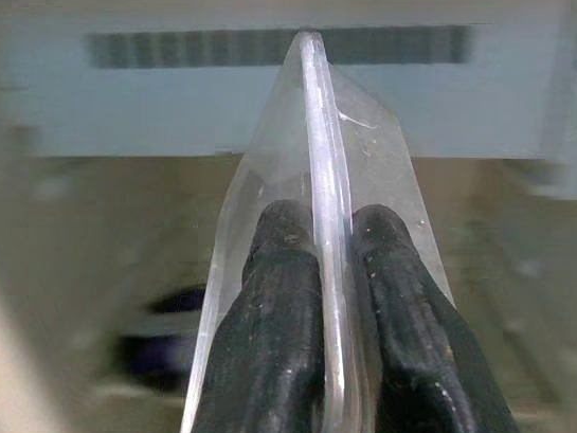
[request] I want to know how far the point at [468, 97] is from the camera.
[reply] 222 mm
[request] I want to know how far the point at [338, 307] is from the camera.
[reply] 69 mm
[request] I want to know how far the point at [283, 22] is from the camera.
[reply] 220 mm
